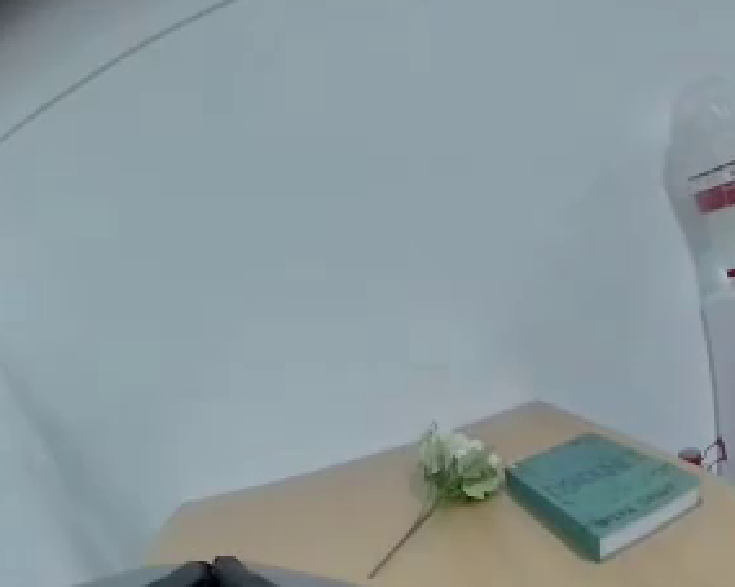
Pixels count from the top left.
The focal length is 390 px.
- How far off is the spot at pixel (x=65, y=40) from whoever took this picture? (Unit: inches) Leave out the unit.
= 43.4
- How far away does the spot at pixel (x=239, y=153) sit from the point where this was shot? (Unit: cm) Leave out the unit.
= 111.7
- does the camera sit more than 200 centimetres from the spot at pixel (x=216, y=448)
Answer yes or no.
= No.
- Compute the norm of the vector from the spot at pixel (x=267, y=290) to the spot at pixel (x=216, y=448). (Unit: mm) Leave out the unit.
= 494
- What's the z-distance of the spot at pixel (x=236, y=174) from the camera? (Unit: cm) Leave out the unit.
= 111.0
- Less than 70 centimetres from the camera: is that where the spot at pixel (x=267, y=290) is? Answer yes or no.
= No.
